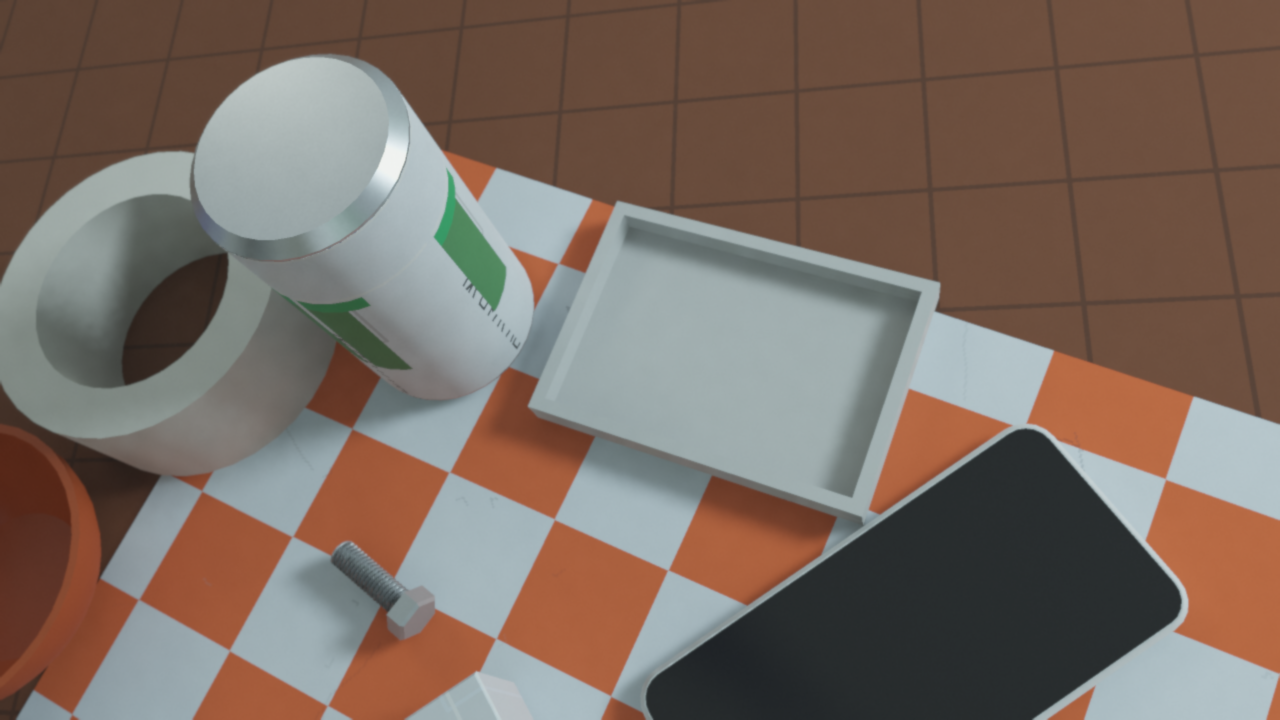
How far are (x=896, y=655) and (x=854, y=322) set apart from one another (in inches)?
4.39

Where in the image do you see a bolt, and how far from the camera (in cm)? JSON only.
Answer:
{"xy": [386, 591], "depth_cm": 36.4}

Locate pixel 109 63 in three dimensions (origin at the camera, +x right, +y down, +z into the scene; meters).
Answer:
(-0.243, -0.136, 0.499)

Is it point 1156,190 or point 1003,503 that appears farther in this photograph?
point 1156,190

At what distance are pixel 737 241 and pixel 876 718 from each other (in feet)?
0.54

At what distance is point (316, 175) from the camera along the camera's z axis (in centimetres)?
29.3

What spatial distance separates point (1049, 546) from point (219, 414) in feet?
0.90

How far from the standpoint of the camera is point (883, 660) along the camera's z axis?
0.33 m

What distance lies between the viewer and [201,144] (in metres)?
0.31

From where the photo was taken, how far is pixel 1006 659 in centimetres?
31.9

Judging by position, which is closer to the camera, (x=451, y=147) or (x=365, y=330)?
(x=365, y=330)

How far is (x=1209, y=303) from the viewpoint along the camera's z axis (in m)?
0.35

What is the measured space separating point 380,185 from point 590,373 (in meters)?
0.12

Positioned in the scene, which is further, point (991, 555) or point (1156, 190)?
point (1156, 190)

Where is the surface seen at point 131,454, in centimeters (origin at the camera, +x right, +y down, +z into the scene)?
(-17.9, 3.3, 38.4)

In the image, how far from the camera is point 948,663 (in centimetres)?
32.2

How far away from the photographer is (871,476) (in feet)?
1.12

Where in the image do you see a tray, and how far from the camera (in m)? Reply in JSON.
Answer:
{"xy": [739, 357], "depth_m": 0.377}

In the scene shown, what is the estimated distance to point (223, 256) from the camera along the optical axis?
44.5 cm
